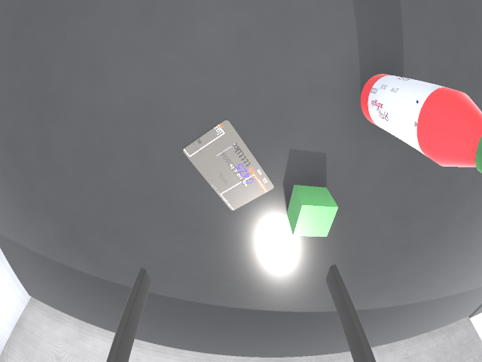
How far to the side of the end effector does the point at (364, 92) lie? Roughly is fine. Right 5 inches
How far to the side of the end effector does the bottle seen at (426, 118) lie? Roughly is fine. Right 5 inches
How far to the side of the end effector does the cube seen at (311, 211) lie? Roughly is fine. Right 3 inches
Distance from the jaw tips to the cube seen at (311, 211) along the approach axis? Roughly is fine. ~4 inches
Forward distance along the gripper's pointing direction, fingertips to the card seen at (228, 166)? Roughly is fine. ~6 inches
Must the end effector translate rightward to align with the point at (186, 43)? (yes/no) No
